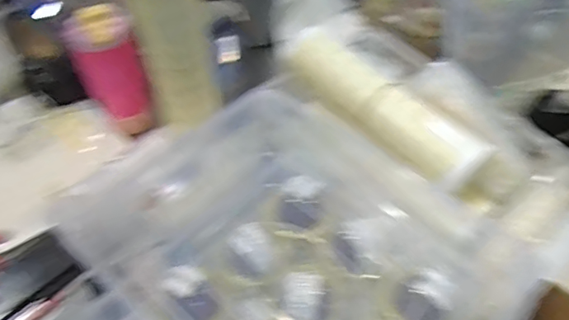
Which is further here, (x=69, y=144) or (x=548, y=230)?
(x=69, y=144)

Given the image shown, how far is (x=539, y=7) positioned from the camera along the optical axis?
916 mm

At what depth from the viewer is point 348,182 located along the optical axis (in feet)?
2.02

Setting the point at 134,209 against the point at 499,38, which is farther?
the point at 499,38

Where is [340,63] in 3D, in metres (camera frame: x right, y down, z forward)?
(0.083, -0.143, 0.736)

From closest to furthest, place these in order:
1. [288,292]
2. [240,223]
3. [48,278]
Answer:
[288,292], [240,223], [48,278]

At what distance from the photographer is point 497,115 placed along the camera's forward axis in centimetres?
81.1

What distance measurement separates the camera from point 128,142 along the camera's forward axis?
895 mm

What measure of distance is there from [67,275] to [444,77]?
25.00 inches

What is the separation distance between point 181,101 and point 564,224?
59.2cm

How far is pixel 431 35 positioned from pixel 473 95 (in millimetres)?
270

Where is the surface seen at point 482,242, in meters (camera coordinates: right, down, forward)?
(0.263, 0.110, 0.662)

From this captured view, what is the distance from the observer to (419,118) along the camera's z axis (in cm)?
71.7

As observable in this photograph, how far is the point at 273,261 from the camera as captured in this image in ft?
1.81

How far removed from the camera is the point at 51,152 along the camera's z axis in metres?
0.88

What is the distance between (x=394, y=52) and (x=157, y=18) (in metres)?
0.47

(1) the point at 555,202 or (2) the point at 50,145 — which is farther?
(2) the point at 50,145

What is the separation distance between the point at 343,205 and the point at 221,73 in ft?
1.93

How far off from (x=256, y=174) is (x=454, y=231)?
0.919 ft

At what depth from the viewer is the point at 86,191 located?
0.73 m

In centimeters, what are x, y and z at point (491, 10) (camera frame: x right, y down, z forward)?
(38.4, -27.8, 92.9)

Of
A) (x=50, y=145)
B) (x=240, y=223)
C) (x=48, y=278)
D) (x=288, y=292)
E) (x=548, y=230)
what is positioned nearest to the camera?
(x=288, y=292)

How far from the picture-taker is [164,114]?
2.781 feet
